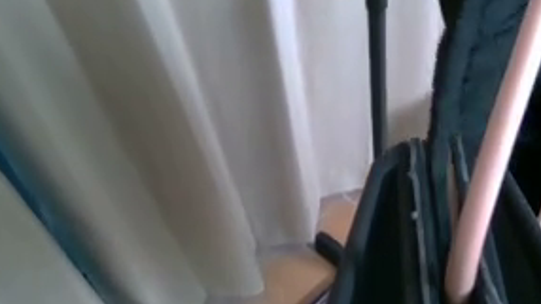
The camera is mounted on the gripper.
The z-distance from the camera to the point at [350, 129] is 1268 mm.
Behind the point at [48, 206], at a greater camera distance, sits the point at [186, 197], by 145 mm.
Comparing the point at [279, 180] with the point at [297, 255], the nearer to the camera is the point at [279, 180].
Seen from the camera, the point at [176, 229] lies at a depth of 1083 mm.
